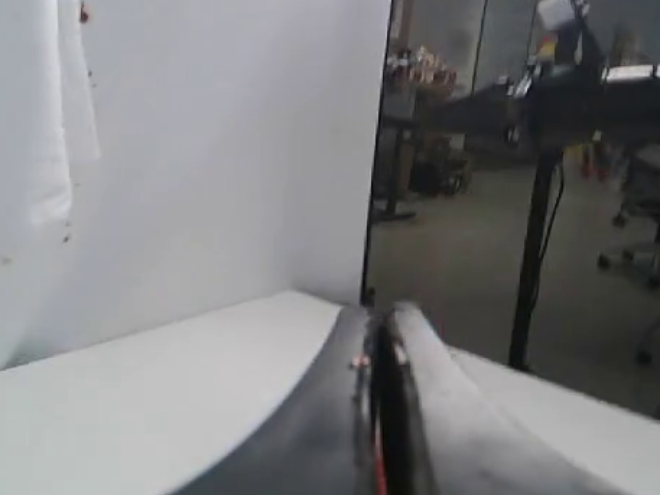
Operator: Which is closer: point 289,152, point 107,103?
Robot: Comparing how far point 289,152 and point 107,103 are from the camera, the nearer is point 107,103.
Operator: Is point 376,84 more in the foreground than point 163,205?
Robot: Nope
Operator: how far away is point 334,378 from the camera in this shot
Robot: The range from the camera to point 334,378 is 9.8 centimeters.
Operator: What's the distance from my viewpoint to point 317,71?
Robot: The depth of point 317,71 is 102.3 centimeters.
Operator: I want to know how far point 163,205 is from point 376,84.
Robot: Going straight from point 163,205 to point 376,84 covers 42.0 centimeters.
